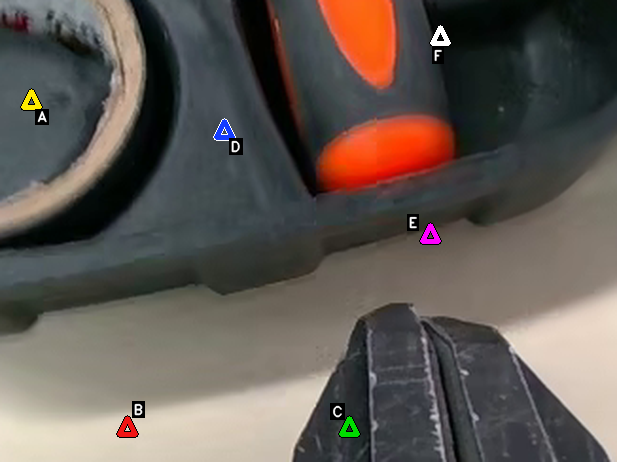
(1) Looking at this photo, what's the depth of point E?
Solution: Approximately 0.132 m.
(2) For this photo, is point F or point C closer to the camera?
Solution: Point C is in front.
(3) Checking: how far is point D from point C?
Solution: Roughly 0.060 m in a straight line.
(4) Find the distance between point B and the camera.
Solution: Depth: 0.120 m.
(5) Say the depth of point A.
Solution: The camera is 0.122 m from point A.
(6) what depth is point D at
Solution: 0.117 m or so.
